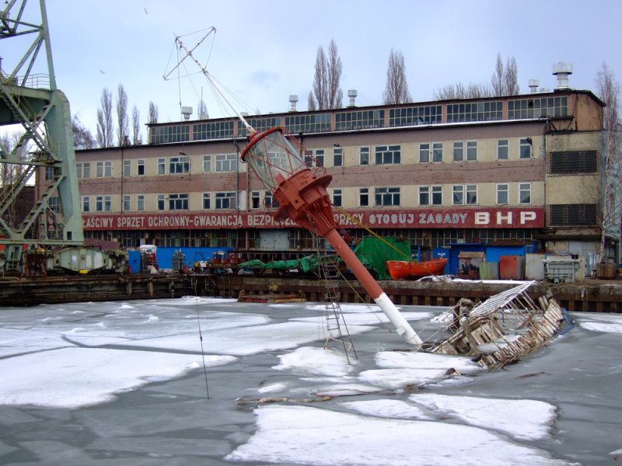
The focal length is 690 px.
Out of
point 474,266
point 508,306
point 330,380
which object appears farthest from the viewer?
point 474,266

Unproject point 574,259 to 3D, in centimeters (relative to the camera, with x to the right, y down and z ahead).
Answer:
(1497, 148, 3897)

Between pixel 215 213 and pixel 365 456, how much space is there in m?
50.9

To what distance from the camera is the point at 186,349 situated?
803 inches

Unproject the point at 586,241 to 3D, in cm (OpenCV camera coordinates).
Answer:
(1944, 58, 4834)

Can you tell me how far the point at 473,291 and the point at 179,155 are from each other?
1328 inches

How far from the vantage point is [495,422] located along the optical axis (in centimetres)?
1173

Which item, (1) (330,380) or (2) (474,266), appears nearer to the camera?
(1) (330,380)

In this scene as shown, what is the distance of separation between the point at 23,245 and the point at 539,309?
3252cm

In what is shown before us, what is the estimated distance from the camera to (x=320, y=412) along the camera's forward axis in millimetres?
12469

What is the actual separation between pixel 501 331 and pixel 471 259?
24740 mm

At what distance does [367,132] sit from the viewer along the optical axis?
55250 millimetres

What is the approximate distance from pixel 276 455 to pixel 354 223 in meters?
43.9

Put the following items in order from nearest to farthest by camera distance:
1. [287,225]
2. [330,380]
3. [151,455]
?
[151,455] → [330,380] → [287,225]

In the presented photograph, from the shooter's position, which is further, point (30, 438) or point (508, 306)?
point (508, 306)

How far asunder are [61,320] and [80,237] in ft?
49.3

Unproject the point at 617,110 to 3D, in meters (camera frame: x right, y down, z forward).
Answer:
(25.90, -10.34, 57.88)

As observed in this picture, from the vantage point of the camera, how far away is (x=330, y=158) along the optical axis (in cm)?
5662

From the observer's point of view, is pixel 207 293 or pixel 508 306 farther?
pixel 207 293

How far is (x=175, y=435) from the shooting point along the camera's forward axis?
11.1 meters

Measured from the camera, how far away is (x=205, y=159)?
2411 inches

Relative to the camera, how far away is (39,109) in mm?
43656

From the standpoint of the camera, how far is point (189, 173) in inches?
2438
